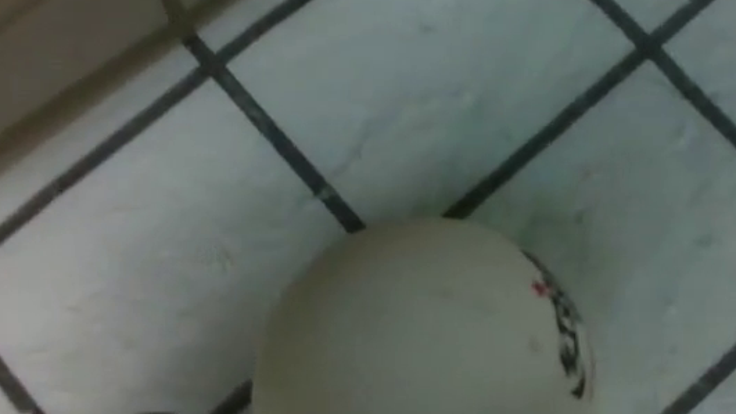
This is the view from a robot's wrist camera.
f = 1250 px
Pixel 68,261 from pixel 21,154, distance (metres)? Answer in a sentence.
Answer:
It's about 0.017 m.
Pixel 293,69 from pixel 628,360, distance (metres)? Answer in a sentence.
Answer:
It's about 0.062 m.
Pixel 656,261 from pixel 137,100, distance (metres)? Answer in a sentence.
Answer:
It's about 0.076 m.
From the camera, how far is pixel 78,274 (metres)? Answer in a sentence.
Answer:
I'd say 0.173 m.
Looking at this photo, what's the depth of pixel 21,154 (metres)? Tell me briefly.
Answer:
About 0.177 m.
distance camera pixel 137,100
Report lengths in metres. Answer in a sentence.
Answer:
It's roughly 0.180 m from the lens.
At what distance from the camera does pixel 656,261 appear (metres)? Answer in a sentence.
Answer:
That's 0.165 m.
